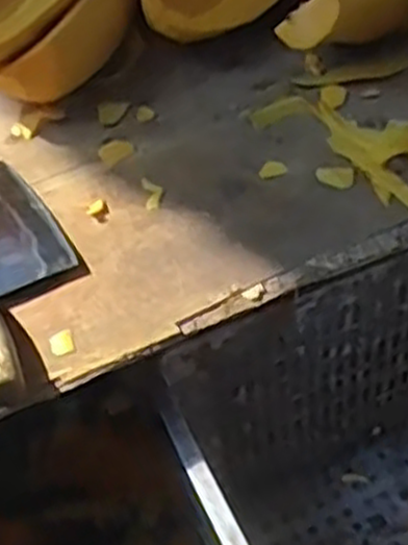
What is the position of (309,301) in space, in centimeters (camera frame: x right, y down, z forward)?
(9.0, 2.5, 70.5)

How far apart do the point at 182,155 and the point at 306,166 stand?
106 mm

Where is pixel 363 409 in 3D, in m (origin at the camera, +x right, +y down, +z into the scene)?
(0.166, 0.142, 0.857)

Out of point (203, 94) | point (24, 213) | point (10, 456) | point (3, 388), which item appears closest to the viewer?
point (3, 388)

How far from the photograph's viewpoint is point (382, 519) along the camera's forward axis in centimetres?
82.3

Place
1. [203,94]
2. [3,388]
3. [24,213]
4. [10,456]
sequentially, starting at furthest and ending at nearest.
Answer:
[10,456] → [203,94] → [24,213] → [3,388]

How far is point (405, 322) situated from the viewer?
78.4cm

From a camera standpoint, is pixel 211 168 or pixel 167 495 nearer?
pixel 211 168

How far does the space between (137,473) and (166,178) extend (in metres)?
0.343

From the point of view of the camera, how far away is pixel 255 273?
0.617 metres

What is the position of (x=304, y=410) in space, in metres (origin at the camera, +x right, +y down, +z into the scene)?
(0.099, 0.135, 0.814)

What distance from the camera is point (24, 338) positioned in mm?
601

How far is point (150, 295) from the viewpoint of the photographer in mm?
607

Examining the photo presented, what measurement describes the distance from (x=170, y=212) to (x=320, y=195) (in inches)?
4.73

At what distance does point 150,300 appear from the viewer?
605mm

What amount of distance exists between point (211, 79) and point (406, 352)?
32.6cm

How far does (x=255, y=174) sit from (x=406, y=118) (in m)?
0.138

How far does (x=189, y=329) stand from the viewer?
0.591 m

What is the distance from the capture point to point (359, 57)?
763 millimetres

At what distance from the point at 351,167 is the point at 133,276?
20.0 cm

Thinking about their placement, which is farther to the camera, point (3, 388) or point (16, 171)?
point (16, 171)

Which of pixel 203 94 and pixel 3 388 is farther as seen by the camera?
pixel 203 94

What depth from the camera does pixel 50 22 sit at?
702 mm
